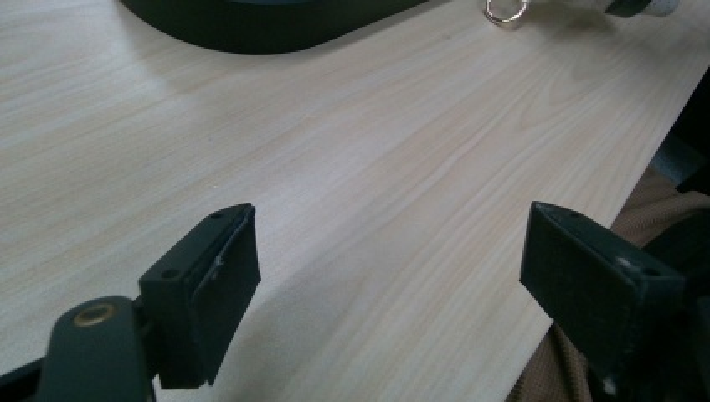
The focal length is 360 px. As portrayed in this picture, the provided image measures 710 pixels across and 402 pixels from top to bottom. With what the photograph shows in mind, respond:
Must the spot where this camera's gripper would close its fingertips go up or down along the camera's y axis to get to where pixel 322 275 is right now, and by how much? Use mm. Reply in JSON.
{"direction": "down", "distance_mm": 23}

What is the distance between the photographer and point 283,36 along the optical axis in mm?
190

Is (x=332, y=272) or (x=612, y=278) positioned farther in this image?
(x=332, y=272)

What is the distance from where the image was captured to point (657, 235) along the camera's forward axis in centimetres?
27.5

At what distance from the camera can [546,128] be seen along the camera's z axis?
22.2 cm

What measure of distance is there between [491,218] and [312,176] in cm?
8.9

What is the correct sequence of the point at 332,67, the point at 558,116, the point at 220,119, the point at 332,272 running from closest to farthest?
1. the point at 332,272
2. the point at 220,119
3. the point at 332,67
4. the point at 558,116

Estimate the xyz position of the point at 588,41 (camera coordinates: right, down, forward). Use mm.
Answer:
(190, -129, 291)

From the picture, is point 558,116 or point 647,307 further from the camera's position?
point 558,116

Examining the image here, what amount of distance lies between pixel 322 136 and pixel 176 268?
0.121 metres

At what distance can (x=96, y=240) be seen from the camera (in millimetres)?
130

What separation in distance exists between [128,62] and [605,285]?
0.669 ft

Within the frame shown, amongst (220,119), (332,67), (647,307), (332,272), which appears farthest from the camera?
(332,67)

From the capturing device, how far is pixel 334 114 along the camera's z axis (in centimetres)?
18.6

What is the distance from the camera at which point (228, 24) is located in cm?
17.6

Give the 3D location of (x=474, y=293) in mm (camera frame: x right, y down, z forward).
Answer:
(52, 40, 155)

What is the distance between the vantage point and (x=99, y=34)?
176 millimetres

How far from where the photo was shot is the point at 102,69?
0.547 ft

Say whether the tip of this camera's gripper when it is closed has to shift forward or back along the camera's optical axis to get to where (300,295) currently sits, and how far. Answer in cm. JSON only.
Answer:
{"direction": "forward", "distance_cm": 2.5}

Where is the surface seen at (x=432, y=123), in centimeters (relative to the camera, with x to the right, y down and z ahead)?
(4.4, -4.3, 20.1)

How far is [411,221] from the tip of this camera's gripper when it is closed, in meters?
0.056

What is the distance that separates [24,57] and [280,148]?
11.9 cm

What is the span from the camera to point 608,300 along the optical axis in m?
0.067

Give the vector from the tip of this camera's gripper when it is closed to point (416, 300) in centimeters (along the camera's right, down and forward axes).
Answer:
(1.5, 3.4, 3.5)

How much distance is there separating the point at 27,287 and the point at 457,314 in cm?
15.4

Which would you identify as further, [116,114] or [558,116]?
[558,116]

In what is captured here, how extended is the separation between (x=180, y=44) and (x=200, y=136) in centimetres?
6.0
